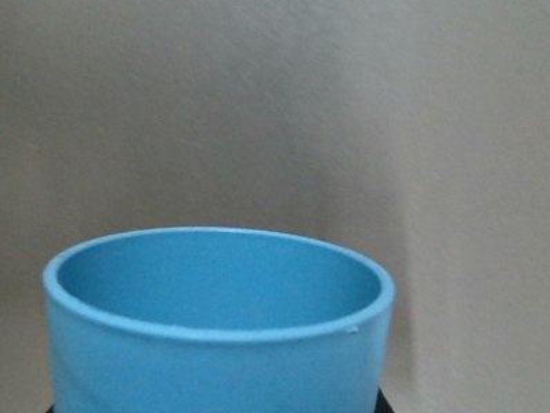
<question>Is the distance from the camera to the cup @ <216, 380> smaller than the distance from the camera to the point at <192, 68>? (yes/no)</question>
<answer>Yes.</answer>
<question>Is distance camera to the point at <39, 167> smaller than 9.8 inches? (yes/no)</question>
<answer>Yes.</answer>
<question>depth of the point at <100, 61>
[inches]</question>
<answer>Around 8 inches.</answer>
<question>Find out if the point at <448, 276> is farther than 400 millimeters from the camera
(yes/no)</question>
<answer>No.</answer>
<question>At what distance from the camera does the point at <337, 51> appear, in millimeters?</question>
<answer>Around 191 millimeters.</answer>
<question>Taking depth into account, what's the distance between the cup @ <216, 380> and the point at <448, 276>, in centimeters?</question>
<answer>Around 12 centimeters.</answer>
